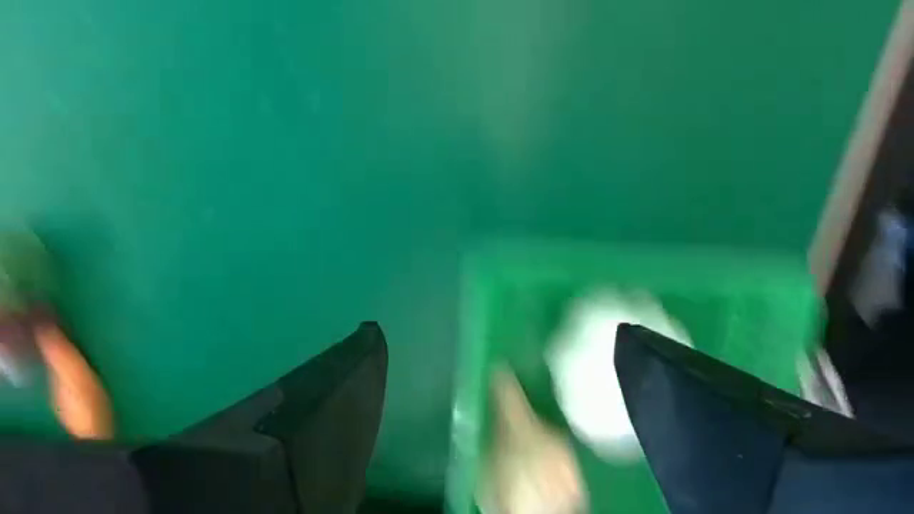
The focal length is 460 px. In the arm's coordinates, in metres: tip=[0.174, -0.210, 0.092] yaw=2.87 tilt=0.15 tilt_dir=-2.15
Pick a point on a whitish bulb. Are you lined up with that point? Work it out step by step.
Whitish bulb: pixel (581, 350)
Going straight down, the gripper lands at: (473, 255)
Error right in the picture ~ 0.052 m
Error up in the picture ~ -0.046 m
Picture right, in the arm's axes = (cos(yaw), sin(yaw)) = (cos(2.87), sin(2.87)) = (-0.963, 0.268)
Picture up, in the arm's axes = (-sin(yaw), cos(yaw)) = (-0.268, -0.963)
Move = error right * picture right + error up * picture up = 0.052 * (-0.963, 0.268) + (-0.046) * (-0.268, -0.963) = (-0.038, 0.058) m
New position = tip + move = (0.174, -0.210) + (-0.038, 0.058) = (0.136, -0.152) m
Distance to move = sqrt((-0.038)**2 + 0.058**2) = 0.069 m
Lined up (within 0.02 m)? 0.069 >= 0.02, so no
